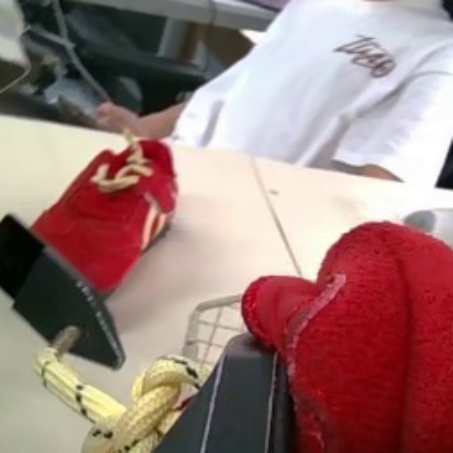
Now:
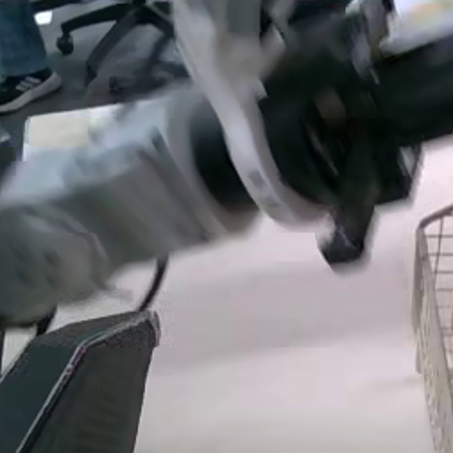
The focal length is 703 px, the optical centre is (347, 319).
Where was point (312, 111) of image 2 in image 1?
moved
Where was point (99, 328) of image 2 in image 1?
on the gripper
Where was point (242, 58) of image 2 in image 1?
moved
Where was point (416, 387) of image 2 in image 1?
out of view
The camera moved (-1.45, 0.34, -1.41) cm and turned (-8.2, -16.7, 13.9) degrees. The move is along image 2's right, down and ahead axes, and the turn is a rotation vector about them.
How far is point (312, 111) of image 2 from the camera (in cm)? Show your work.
Match in image 1: it moved, so can't triangulate
Depth by eye ≈ 22.0 cm
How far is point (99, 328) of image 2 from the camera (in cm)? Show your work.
Match in image 1: it moves with the camera, so can't triangulate
Depth by eye ≈ 8.7 cm
